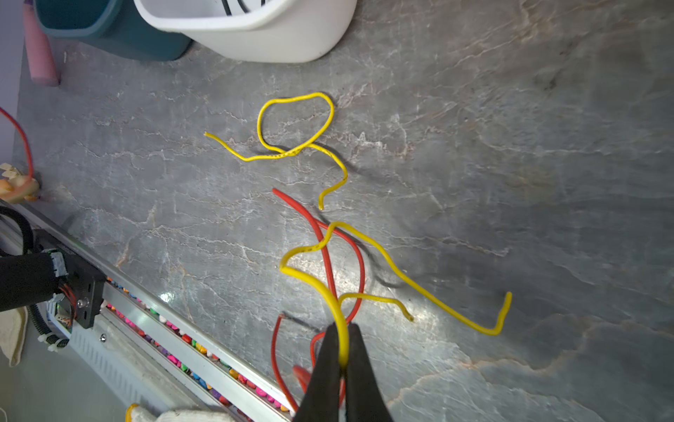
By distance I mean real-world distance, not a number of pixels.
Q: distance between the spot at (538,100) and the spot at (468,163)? 4.6 centimeters
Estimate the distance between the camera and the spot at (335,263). 17.6 centimeters
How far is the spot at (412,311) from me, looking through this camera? 15.5 centimeters
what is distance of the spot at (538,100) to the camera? 13.0 centimeters
